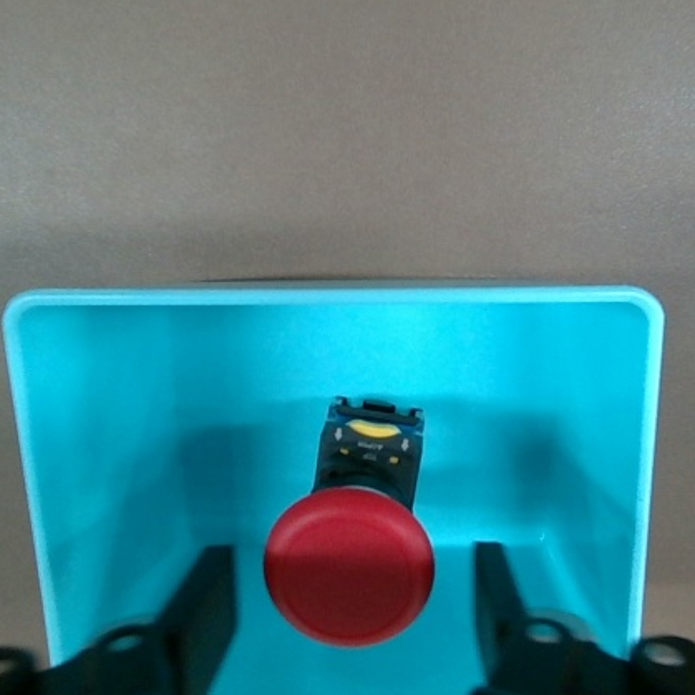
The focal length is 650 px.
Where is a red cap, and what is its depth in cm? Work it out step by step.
Pixel: (347, 556)
Endpoints: (264, 567), (432, 567)
Size in pixels = 432 − 264 = 168 px
Real size ≈ 3.7 cm
Depth = focal length × real size / size in pixels = 650 × 3.7 / 168 = 14.3 cm
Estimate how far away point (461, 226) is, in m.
0.201
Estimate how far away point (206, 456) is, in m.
0.217
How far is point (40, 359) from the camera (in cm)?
14.7
